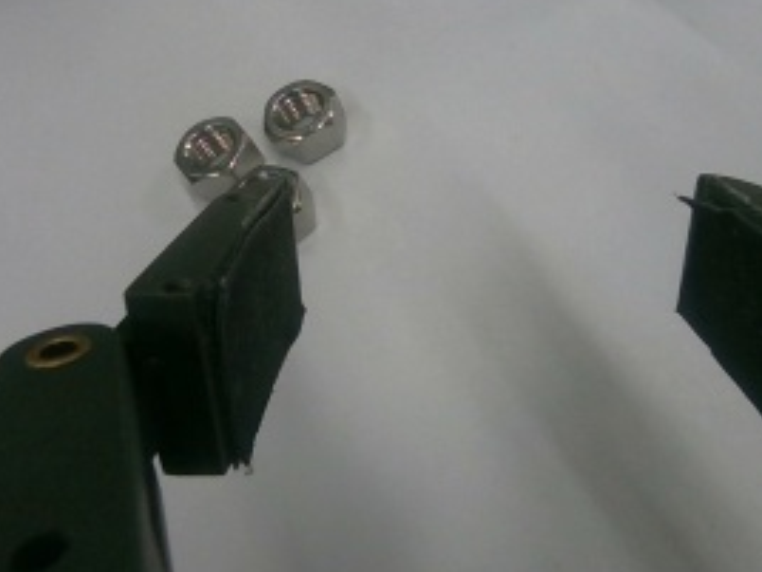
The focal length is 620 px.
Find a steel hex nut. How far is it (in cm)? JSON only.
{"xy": [305, 112], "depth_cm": 18.0}
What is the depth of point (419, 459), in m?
0.14
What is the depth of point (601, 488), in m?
0.13
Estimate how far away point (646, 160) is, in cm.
16.4
